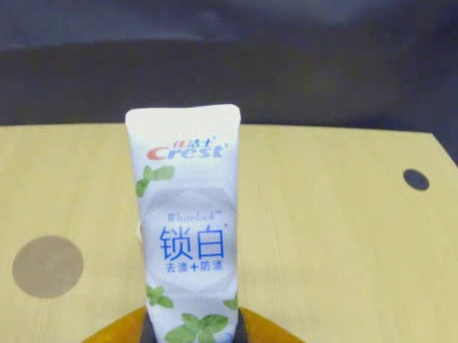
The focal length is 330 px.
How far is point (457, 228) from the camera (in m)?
0.314
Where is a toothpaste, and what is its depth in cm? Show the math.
Position in the image: (180, 136)
Opposite edges: (145, 263), (236, 263)
Size in the image = 236 - 145 = 91 px
Physical size ≈ 3.1 cm
Distance = focal length × physical size / size in the image = 330 × 3.1 / 91 = 11.2 cm
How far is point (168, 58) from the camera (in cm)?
34.5
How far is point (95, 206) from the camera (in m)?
0.340
